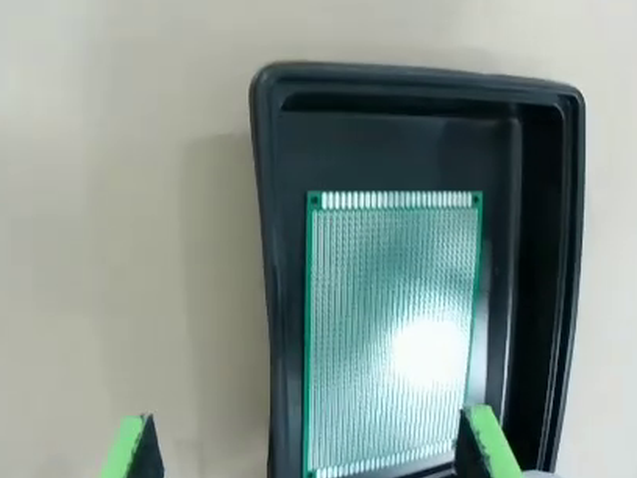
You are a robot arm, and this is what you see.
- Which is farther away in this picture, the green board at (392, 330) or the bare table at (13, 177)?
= green board
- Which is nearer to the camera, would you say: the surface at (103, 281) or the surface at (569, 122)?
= surface at (103, 281)
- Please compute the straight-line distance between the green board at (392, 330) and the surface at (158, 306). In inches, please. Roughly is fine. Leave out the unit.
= 4
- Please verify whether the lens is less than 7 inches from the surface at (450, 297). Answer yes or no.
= no
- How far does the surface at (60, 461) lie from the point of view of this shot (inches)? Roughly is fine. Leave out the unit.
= 7
